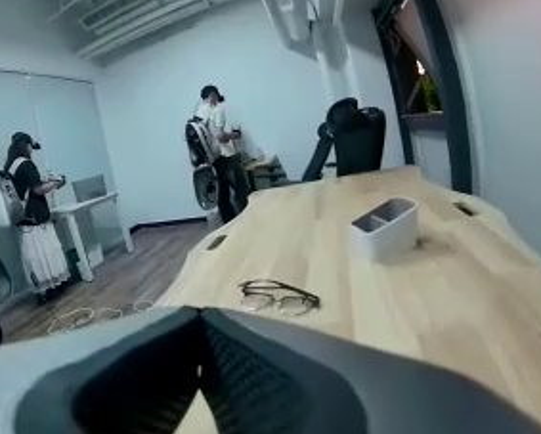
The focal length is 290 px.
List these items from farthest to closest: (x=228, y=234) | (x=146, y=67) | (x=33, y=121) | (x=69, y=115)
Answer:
1. (x=146, y=67)
2. (x=69, y=115)
3. (x=33, y=121)
4. (x=228, y=234)

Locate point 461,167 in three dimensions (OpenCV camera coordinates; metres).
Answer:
(0.962, -0.212, 1.361)

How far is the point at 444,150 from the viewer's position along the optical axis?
5.658ft

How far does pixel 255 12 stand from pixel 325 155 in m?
2.249

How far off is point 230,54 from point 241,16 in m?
0.527

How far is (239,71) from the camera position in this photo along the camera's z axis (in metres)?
3.292

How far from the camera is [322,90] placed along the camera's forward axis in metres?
3.255

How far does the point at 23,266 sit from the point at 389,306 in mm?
3140

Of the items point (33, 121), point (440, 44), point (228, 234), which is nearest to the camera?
point (228, 234)

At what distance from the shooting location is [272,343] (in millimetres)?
89

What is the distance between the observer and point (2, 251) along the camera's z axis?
204.9 centimetres

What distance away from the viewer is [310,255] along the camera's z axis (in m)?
0.671

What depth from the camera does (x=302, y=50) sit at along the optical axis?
10.326 feet

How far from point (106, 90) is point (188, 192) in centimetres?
199.9

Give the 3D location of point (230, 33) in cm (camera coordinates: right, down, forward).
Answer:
(-42.6, -231.1, 315.8)

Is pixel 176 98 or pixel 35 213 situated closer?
pixel 35 213

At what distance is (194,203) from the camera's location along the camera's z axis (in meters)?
3.818

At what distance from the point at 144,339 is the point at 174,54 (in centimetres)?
407.4

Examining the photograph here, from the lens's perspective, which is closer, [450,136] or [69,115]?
[450,136]

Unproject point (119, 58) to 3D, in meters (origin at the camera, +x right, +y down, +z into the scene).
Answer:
(-2.136, -2.292, 3.360)

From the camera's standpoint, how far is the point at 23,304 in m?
2.108

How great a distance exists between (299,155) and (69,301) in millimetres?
2929

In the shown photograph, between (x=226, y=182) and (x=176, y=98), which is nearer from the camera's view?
(x=226, y=182)
